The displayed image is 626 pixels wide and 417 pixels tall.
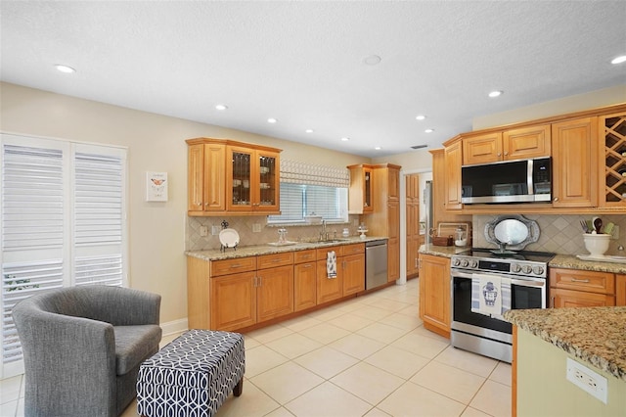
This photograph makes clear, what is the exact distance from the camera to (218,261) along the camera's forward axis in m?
3.29

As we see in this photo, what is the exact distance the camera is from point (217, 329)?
10.7 feet

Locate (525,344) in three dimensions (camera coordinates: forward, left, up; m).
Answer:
(1.33, -0.93, -0.59)

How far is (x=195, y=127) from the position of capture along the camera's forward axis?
382 centimetres

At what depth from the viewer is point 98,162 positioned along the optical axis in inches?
122

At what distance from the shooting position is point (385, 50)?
2.15 meters

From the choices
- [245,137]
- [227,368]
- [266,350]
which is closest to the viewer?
[227,368]

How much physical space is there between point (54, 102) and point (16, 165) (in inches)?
26.9

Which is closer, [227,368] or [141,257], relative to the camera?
[227,368]

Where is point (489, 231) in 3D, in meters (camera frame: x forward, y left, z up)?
(3.64, -2.13, -0.28)

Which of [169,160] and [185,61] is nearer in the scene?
[185,61]

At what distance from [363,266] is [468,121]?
2640mm

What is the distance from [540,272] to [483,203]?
37.0 inches

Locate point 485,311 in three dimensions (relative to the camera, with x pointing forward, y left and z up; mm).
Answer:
(2924, -1667, -996)

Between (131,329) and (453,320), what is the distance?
3.05 m

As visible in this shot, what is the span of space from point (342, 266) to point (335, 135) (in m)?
2.00

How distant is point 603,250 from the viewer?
2.80 meters

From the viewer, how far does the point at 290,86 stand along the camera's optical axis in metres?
2.79

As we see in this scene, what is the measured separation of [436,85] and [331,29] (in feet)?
4.38

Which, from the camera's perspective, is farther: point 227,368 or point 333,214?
point 333,214

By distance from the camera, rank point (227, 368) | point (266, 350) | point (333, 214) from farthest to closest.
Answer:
point (333, 214) → point (266, 350) → point (227, 368)

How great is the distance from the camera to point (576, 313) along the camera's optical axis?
1385 millimetres

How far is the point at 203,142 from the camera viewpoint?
365 centimetres
